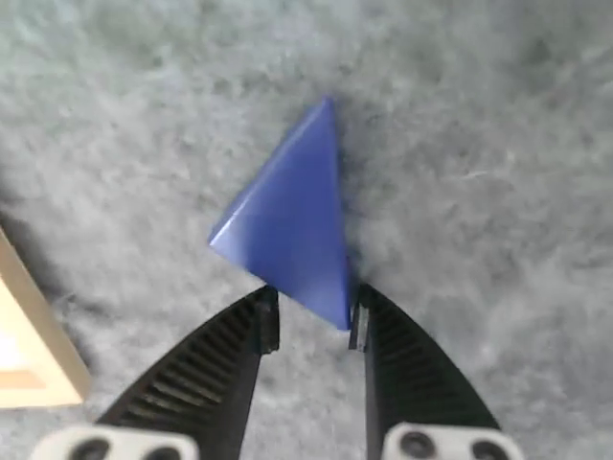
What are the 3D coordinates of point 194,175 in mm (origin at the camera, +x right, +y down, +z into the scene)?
(-26, -12, 107)

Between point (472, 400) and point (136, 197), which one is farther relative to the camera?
point (136, 197)

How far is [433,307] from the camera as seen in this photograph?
12.6 centimetres

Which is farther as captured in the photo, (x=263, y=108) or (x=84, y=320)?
(x=84, y=320)

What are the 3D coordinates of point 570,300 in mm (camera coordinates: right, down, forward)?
(75, 21, 121)

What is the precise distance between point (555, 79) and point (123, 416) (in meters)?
0.11

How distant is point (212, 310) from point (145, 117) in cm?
6.0

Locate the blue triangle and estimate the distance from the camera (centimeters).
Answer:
(289, 231), 11.0 centimeters

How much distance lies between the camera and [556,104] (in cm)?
9.3

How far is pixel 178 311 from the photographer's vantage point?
0.438ft

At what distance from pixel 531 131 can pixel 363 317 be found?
5.9 centimetres

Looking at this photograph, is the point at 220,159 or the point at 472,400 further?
the point at 220,159

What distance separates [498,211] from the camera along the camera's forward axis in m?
0.11

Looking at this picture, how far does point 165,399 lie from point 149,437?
1.2 centimetres

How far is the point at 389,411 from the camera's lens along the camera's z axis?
0.08 meters

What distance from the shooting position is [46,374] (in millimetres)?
140

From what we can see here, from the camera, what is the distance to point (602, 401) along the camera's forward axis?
0.469 ft

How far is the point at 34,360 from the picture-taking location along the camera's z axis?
13.7cm
